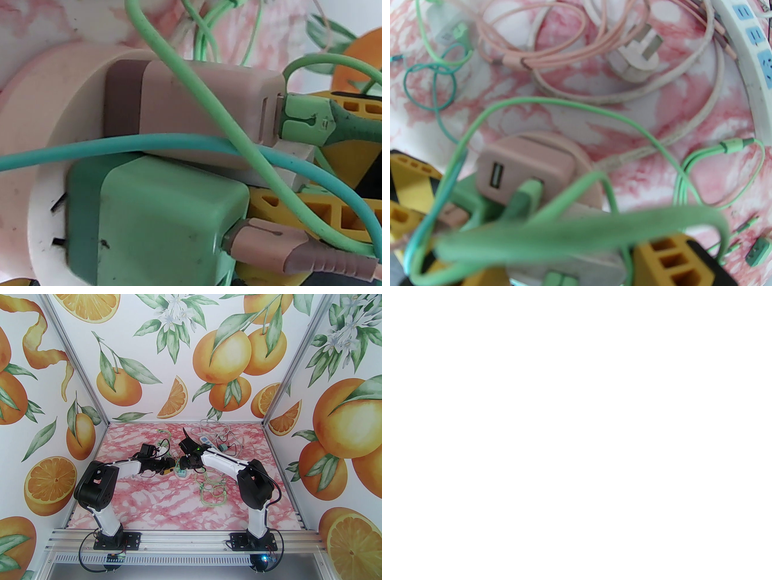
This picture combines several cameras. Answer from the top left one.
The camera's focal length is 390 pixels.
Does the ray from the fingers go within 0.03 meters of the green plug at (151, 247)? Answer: yes
